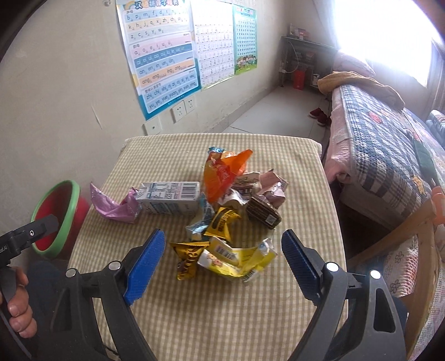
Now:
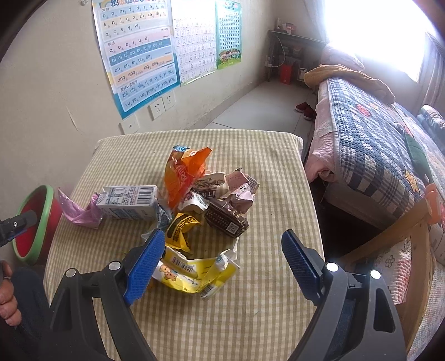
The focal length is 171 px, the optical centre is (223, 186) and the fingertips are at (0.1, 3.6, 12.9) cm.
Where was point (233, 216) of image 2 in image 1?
[272, 209]
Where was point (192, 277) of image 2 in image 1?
[233, 264]
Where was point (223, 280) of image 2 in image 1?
[263, 265]
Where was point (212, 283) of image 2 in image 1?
[254, 268]
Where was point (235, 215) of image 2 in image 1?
[273, 209]
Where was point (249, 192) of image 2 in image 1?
[280, 190]
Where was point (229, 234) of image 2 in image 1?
[268, 225]
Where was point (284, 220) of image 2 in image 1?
[310, 215]
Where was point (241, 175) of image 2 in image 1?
[274, 175]
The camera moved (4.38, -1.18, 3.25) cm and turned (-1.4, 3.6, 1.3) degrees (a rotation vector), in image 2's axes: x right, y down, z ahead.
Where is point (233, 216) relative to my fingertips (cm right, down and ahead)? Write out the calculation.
Match in image 1: (272, 209)
Lens distortion: small
With the camera's turn undone = (272, 209) rotated by (1.4, -3.6, -1.3) degrees = (261, 203)
Parallax in x = 261 - 233 = 28 px
Pixels from centre = 261 - 223 = 38 px
Depth = (focal length × move right - pixels from centre × move ahead) / parallax = (171 × 4.38 - 38 × 3.25) / 28 = (748.98 - 123.5) / 28 = 625.48 / 28 = 22.3 cm
Right of the camera = (x - centre x) × depth / focal length = (233 - 223) × 22.3 / 171 = 1.3 cm
Down from the camera = (y - centre y) × depth / focal length = (216 - 186) × 22.3 / 171 = 3.9 cm
From the fingertips = (right, down, depth) - fingertips = (1.3, 3.9, 22.3) - (0.1, 3.6, 12.9) = (1.2, 0.3, 9.4) cm
Would the fingertips close on that exact spot? no
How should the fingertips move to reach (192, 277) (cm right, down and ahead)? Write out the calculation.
Match in image 1: (233, 264)
Lens distortion: too large to triangulate
Depth ≈ 19.9 cm
Right of the camera ≈ -4.0 cm
Down from the camera ≈ 11.8 cm
From the fingertips = (right, down, depth) - fingertips = (-4.0, 11.8, 19.9) - (0.1, 3.6, 12.9) = (-4.1, 8.2, 7.0) cm
Would the fingertips close on that exact spot? no
